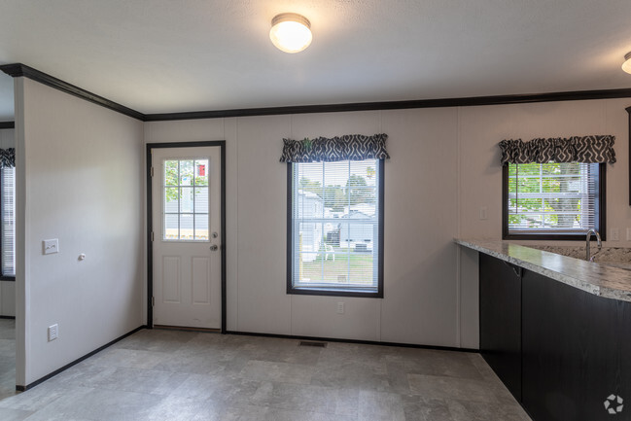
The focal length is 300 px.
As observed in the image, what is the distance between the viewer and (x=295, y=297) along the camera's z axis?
333 centimetres

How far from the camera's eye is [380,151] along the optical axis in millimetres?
3092

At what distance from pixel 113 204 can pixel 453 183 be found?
355cm

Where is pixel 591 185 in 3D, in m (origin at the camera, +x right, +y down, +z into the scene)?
(2.66, -0.24, 2.91)

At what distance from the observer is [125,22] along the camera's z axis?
5.92 ft

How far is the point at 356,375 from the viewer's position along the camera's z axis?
2.57m

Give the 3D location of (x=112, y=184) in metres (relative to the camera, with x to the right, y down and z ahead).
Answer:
(-2.14, -0.28, 3.19)

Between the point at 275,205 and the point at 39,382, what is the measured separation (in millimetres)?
2469

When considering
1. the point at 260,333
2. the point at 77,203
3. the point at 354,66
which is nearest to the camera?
the point at 354,66

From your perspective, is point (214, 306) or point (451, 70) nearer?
point (451, 70)

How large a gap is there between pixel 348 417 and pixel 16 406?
7.74ft

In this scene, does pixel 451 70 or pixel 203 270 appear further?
pixel 203 270

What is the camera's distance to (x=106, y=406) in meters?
2.16

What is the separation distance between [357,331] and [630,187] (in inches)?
115

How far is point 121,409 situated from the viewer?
2127mm

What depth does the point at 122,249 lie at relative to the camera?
3330 mm

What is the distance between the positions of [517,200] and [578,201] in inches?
21.4

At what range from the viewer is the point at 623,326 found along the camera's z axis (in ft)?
4.27

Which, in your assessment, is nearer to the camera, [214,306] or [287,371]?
[287,371]

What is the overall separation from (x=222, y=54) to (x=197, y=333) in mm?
2913

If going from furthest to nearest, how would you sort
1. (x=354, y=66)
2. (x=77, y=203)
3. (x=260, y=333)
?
(x=260, y=333) > (x=77, y=203) > (x=354, y=66)

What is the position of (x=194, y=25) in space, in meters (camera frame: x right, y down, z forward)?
(-0.73, -1.12, 1.84)

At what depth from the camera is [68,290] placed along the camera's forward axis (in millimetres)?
2705
